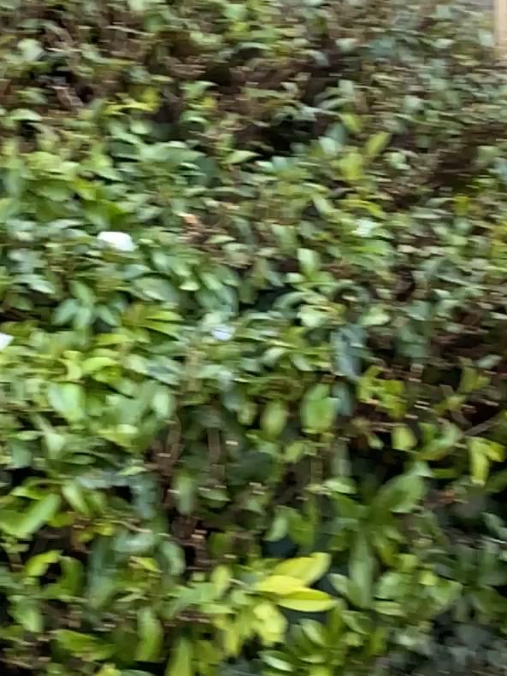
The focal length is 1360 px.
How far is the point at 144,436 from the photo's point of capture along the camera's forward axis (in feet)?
7.48

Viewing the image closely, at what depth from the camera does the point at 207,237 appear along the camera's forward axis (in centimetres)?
257

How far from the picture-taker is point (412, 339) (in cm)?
247

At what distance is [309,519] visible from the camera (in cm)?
239

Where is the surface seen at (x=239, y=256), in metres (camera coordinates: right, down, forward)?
(-0.03, -0.15, 2.53)

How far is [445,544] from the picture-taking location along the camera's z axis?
2634mm

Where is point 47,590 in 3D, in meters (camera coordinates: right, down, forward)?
(-0.33, 0.40, 2.18)

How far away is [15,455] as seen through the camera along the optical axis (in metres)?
2.25

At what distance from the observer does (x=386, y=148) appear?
9.46 ft

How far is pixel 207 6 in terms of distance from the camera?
127 inches

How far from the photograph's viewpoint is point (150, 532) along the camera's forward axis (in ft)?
7.33
